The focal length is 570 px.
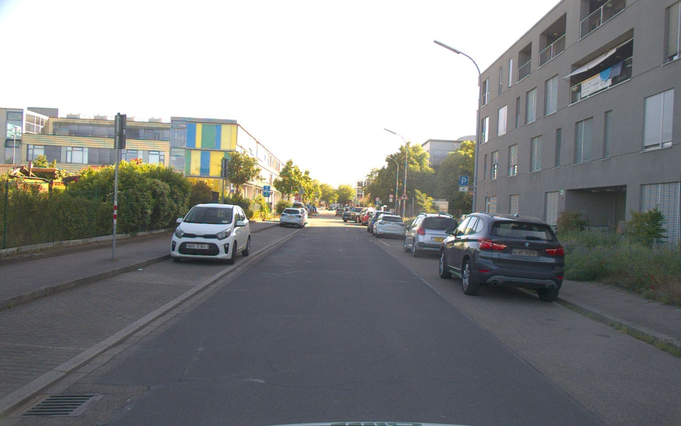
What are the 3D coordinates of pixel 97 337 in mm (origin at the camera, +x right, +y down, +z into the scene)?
(-2916, 1427, 6727)

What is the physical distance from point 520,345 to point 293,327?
9.53 ft

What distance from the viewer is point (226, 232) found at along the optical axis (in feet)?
48.4

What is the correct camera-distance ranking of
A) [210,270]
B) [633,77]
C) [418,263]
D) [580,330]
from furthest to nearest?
1. [633,77]
2. [418,263]
3. [210,270]
4. [580,330]

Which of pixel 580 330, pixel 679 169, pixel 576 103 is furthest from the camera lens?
pixel 576 103

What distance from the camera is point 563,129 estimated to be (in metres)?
37.0

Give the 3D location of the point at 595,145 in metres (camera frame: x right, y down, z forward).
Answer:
(14.08, -3.44, 32.35)

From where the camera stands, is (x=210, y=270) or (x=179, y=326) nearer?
(x=179, y=326)

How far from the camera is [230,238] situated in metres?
14.6

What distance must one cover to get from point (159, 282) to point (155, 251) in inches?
206

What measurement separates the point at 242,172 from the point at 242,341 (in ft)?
205

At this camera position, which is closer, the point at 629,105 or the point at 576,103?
the point at 629,105

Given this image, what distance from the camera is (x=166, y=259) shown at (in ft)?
49.3

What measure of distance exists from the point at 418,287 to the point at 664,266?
205 inches

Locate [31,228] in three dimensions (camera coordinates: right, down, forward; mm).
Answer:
(-6941, 389, 12615)

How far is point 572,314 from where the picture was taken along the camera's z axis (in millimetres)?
9876

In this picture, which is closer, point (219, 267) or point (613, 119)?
point (219, 267)

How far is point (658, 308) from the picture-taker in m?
9.99

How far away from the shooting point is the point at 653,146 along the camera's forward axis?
1046 inches

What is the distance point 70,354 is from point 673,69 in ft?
87.9

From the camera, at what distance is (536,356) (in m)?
6.58

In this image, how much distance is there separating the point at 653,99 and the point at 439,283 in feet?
64.6

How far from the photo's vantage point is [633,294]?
11.8 meters
